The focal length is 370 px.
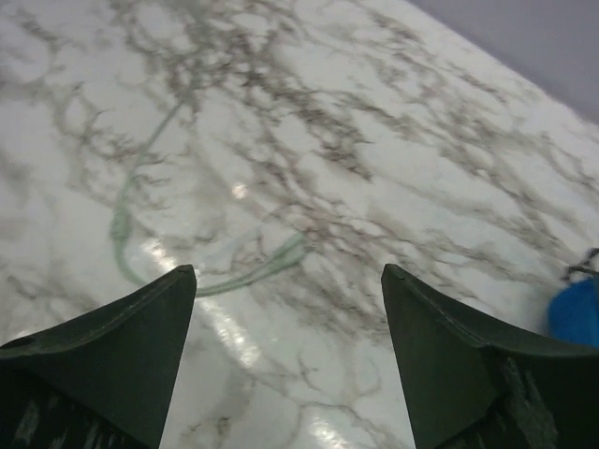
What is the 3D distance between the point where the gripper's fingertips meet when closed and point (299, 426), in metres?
0.17

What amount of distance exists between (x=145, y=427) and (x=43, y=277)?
0.26 meters

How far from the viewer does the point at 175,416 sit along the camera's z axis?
261 millimetres

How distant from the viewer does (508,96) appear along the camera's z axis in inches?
19.53

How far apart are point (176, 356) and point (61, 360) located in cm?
6.5

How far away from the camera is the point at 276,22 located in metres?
0.51

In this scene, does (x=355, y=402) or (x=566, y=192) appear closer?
(x=355, y=402)

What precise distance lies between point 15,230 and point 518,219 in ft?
1.59

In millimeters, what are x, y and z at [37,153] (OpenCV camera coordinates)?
(-257, -71, 354)

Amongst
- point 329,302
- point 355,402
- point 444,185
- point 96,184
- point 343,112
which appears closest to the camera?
point 355,402

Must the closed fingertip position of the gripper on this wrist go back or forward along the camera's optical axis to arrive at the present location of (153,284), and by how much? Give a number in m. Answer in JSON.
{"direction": "back", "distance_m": 0.029}

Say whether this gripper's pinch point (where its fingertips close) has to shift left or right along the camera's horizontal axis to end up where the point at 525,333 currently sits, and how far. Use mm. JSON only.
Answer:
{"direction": "right", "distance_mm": 54}

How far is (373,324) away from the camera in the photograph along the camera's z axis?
31.3 cm

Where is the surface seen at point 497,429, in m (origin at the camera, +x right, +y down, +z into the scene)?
(0.036, 0.038, 0.067)

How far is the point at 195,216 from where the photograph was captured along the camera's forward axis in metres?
0.34

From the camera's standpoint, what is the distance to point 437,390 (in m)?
0.09

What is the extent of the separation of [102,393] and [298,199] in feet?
0.97

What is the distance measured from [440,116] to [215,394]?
1.308ft

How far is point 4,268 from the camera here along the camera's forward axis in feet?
0.97

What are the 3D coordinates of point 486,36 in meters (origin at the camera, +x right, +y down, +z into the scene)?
(0.274, -0.282, 0.540)

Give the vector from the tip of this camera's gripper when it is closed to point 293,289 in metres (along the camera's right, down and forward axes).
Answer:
(-0.001, 0.035, 0.171)

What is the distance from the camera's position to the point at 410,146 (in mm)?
423

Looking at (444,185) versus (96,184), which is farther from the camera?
(444,185)

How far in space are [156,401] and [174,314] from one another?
0.091 ft

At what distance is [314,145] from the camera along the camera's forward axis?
15.94 inches

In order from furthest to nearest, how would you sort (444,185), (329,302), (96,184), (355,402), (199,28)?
(199,28) > (444,185) > (96,184) > (329,302) > (355,402)

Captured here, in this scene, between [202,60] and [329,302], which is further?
[202,60]
